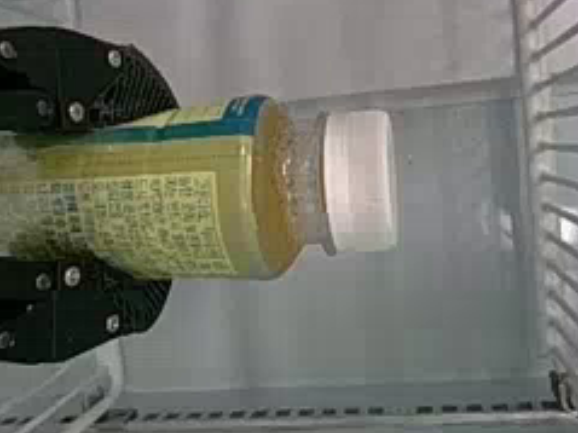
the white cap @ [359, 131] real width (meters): 0.018
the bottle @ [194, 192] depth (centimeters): 13.4
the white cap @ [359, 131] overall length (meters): 0.038
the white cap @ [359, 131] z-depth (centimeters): 14.1
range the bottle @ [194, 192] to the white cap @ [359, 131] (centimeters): 4.6
